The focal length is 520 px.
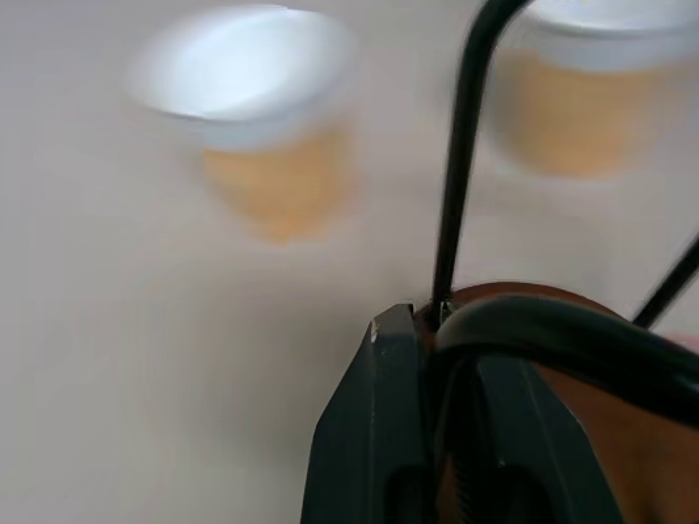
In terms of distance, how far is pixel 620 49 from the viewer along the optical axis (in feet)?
0.621

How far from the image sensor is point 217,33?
23.7cm

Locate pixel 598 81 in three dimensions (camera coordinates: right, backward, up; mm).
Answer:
(101, -206, 73)

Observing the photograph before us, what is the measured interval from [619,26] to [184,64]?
176 millimetres

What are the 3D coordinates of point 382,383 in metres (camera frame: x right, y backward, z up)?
(0.004, -0.067, -0.016)

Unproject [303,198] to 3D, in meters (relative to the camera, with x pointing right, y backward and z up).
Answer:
(-0.021, -0.238, 0.029)

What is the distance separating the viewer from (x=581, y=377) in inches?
2.11

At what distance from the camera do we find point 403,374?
0.068 metres

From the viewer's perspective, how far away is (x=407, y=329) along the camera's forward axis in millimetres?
77

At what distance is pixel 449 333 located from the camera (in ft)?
0.219

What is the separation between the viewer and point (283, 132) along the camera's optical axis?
205 millimetres

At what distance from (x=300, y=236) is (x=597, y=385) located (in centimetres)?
21.3

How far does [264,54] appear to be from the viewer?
0.241 m

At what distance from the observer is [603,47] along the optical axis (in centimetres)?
19.1

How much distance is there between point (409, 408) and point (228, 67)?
217mm
